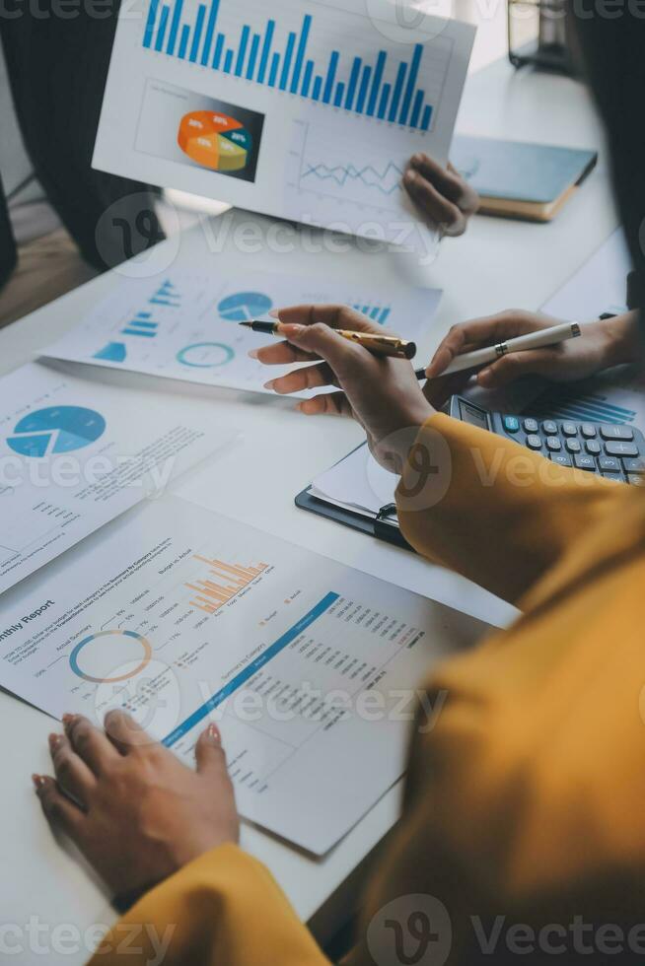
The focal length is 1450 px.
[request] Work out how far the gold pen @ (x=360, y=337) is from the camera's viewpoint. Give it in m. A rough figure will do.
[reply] 0.94 m.
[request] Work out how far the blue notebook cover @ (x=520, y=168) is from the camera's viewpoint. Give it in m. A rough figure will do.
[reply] 1.34 m.
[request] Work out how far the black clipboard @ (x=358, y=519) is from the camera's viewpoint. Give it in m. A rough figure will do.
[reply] 0.93 m.
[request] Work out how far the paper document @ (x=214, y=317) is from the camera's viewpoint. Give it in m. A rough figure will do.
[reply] 1.13 m.
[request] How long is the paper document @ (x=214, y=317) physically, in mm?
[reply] 309 mm.
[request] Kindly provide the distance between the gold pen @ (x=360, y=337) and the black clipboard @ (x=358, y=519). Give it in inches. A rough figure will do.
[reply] 5 in.
